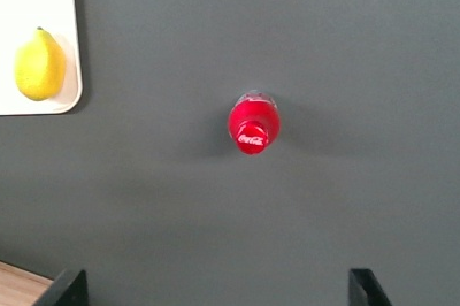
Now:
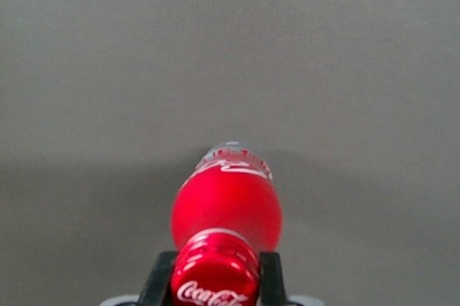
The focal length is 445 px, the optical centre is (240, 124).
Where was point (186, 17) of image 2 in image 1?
[234, 23]
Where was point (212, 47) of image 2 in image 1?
[251, 41]
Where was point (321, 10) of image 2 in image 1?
[321, 12]
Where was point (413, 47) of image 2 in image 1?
[383, 32]
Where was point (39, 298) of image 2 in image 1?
[148, 213]
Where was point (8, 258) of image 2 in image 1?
[127, 188]
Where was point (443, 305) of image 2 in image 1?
[415, 202]
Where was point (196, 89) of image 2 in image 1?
[242, 69]
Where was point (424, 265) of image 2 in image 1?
[401, 176]
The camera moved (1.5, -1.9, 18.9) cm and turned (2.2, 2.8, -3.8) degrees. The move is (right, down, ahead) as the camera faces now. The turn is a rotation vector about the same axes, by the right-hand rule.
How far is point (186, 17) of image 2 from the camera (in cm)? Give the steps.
Same point in image 1: (234, 23)
Lens distortion: small
With the camera's turn undone = (234, 23) rotated by (-2.2, -2.8, 3.8) degrees = (218, 40)
Disparity in x = 218 - 186 = 32 px
Pixels from centre = 218 - 240 = -22 px
Depth = (focal length * move right - pixels from centre * move ahead) / disparity = (445 * 1.5 - (-22) * 18.9) / 32 = (667.5 - (-415.8)) / 32 = 1083.3 / 32 = 33.9 cm
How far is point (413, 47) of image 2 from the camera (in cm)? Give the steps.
Same point in image 1: (383, 32)
Lens distortion: small
With the camera's turn undone = (383, 32) rotated by (-2.2, -2.8, 3.8) degrees = (364, 60)
Disparity in x = 364 - 413 = -49 px
Pixels from centre = 364 - 240 = 124 px
Depth = (focal length * move right - pixels from centre * move ahead) / disparity = (445 * 1.5 - 124 * 18.9) / (-49) = (667.5 - 2343.6) / (-49) = -1676.1 / (-49) = 34.2 cm
